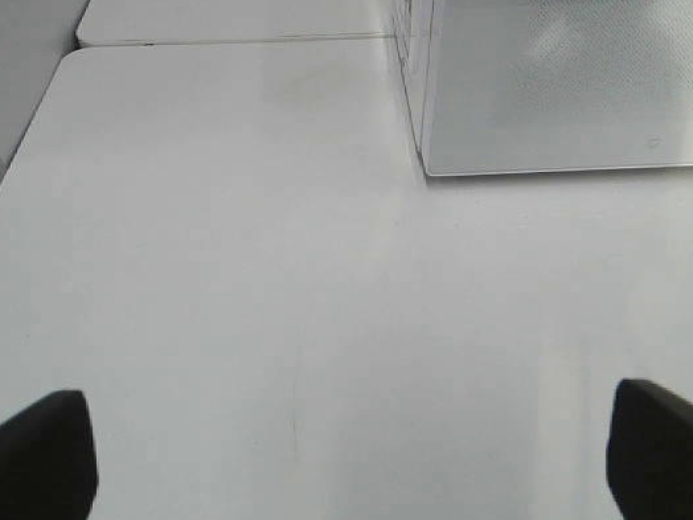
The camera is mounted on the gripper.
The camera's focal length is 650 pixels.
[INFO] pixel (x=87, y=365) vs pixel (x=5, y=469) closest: pixel (x=5, y=469)
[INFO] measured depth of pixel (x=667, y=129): 49.8 cm
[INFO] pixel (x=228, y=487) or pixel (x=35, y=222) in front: pixel (x=228, y=487)
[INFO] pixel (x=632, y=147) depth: 51.0 cm
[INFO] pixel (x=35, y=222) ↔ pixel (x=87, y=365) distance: 15.2 cm
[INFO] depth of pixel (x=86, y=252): 48.6 cm
